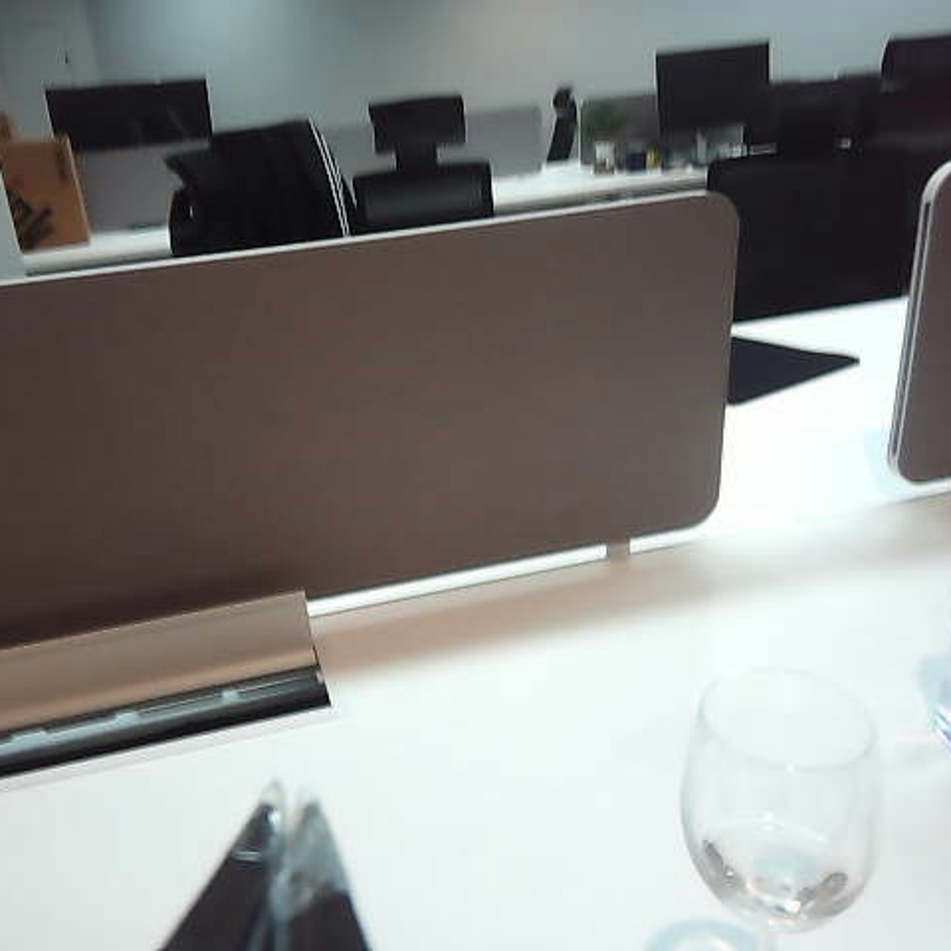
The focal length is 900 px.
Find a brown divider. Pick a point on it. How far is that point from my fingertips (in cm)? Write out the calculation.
Where the fingertips would meet: pixel (285, 838), depth ≈ 9.5 cm
Brown divider: pixel (220, 428), depth ≈ 73.6 cm
Forward = object depth - fingertip depth = 73.6 - 9.5 = 64.1 cm
Right of the fingertips ≈ -11.6 cm
Down from the fingertips ≈ -7.8 cm
Straight-line distance = √(forward² + right² + down²) = √(64.1² + (-11.6)² + (-7.8)²) = 65.6 cm
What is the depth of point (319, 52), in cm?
366.6
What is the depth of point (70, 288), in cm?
66.8
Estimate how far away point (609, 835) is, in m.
0.57
